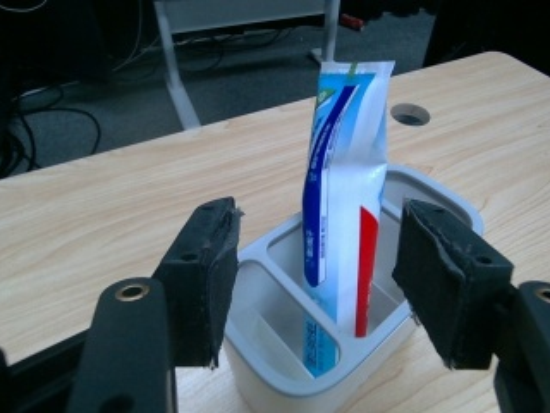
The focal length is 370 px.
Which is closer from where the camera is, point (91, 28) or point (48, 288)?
point (48, 288)

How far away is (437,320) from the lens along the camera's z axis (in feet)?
0.264

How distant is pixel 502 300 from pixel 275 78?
5.754 ft

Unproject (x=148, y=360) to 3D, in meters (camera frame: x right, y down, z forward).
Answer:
(-0.017, 0.021, 0.051)

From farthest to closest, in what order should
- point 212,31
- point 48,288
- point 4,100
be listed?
point 212,31 → point 4,100 → point 48,288

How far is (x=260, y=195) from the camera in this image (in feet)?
1.219

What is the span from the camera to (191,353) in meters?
0.077

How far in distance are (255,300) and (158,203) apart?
0.642ft

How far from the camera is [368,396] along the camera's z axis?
0.250m

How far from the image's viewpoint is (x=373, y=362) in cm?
21.7

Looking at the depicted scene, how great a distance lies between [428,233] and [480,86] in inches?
20.43

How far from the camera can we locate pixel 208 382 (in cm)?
25.6

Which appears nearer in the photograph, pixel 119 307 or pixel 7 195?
pixel 119 307

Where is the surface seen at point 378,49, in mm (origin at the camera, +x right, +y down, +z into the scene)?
(541, -818, 1925)

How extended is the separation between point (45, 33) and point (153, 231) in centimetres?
140.5

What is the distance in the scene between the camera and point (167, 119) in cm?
149.6

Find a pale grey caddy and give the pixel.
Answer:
(444, 202)

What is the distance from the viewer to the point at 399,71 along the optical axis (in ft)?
5.807
